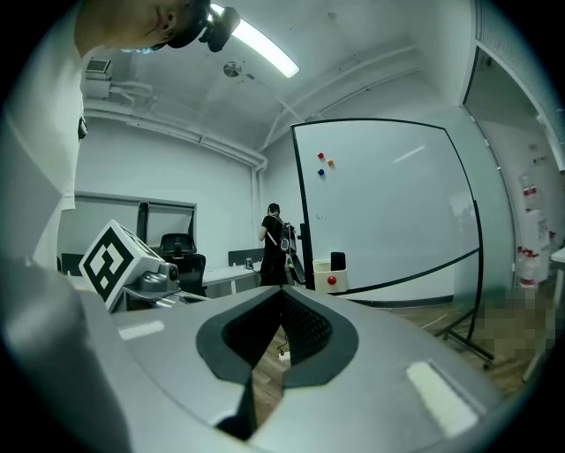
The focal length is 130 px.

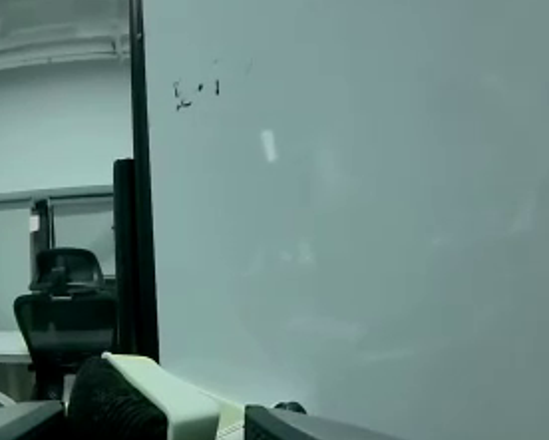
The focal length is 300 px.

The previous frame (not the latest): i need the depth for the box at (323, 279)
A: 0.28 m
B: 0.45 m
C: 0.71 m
B: 0.45 m
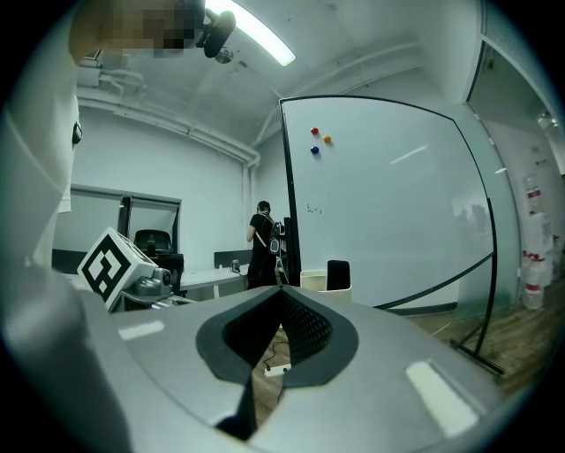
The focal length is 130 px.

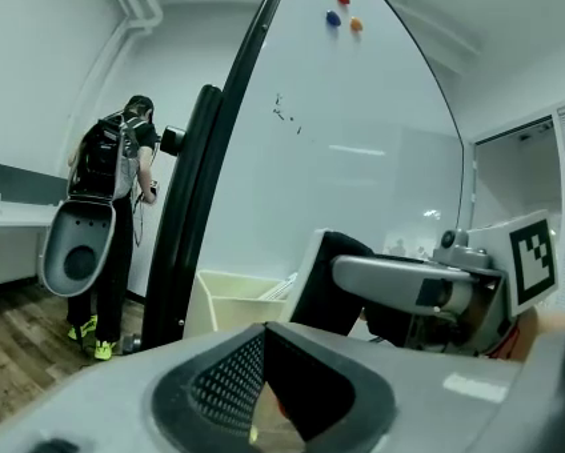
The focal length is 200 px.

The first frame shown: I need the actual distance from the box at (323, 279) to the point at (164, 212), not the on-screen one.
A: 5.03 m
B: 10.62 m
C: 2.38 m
C: 2.38 m
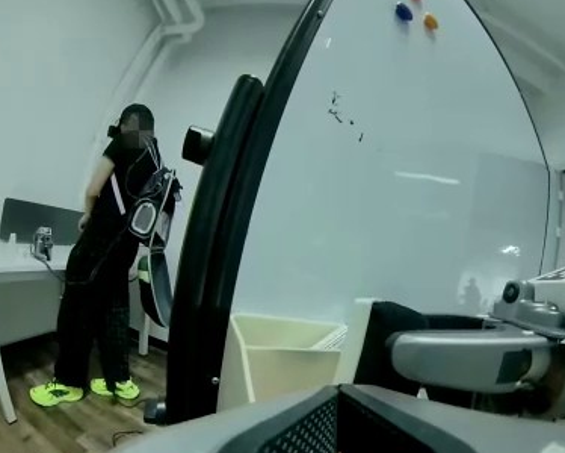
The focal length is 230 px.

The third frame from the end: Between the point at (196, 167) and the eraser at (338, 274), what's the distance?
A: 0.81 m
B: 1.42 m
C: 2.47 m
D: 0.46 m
C: 2.47 m
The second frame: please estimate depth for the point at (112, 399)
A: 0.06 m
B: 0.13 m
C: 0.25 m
A: 0.06 m
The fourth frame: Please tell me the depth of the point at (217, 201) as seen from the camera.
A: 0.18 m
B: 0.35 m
A: 0.18 m
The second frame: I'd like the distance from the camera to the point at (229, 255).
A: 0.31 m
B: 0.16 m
B: 0.16 m
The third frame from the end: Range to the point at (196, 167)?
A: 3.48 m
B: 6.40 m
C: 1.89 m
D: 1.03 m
C: 1.89 m
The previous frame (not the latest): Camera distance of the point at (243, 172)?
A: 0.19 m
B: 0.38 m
A: 0.19 m
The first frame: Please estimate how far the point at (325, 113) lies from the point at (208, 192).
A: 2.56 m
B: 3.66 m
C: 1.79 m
A: 2.56 m
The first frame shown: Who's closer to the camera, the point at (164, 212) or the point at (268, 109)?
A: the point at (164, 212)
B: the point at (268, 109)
A: the point at (164, 212)
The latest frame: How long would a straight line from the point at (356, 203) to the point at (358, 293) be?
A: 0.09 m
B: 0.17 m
A: 0.09 m
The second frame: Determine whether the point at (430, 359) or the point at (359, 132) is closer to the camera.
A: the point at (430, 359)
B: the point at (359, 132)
A: the point at (430, 359)
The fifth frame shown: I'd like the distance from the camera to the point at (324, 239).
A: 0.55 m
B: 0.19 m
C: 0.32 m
B: 0.19 m
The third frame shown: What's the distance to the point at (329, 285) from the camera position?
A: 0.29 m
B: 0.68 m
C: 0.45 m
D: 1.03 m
A: 0.29 m
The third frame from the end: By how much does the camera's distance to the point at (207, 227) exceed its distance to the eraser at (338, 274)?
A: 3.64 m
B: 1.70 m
B: 1.70 m
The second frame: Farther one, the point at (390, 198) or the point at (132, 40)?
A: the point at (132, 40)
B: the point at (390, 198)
A: the point at (132, 40)
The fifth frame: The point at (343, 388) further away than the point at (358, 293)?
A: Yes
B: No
B: No
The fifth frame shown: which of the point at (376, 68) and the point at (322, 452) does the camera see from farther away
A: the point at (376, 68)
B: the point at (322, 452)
A: the point at (376, 68)
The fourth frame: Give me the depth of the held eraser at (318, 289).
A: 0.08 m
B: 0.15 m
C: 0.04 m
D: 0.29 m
B: 0.15 m
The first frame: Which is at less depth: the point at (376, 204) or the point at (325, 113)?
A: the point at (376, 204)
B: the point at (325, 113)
A: the point at (376, 204)
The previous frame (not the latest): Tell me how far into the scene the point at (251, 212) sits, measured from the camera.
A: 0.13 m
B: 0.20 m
B: 0.20 m
